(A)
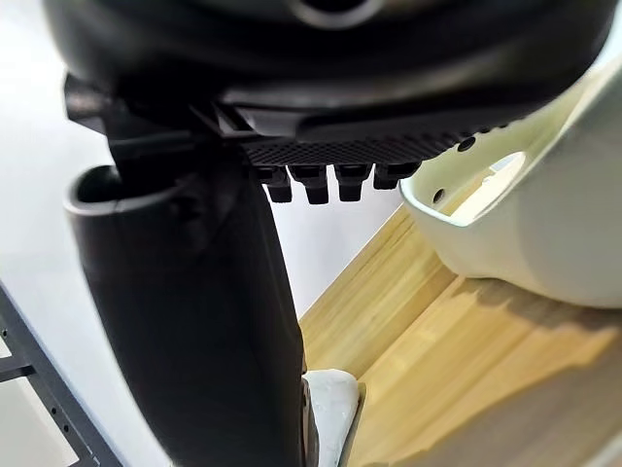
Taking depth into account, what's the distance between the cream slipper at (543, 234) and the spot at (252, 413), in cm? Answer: Approximately 9.6 cm
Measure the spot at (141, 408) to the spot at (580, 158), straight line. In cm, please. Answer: Approximately 11.3 cm
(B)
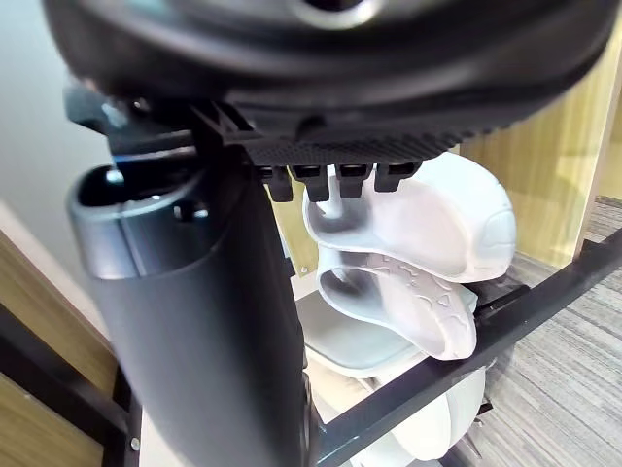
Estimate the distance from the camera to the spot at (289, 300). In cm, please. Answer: Approximately 7.8 cm
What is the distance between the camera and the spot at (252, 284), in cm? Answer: Approximately 6.1 cm
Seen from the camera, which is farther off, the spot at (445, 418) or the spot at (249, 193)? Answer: The spot at (445, 418)
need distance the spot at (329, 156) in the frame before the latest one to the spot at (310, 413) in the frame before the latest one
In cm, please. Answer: Approximately 8.3 cm
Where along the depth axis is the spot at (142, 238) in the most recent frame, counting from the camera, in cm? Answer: Approximately 4.7 cm
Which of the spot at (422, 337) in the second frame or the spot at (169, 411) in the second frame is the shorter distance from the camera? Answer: The spot at (169, 411) in the second frame
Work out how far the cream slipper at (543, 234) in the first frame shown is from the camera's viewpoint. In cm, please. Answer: Approximately 9.0 cm
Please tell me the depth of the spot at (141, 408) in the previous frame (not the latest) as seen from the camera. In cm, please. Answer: Approximately 6.0 cm
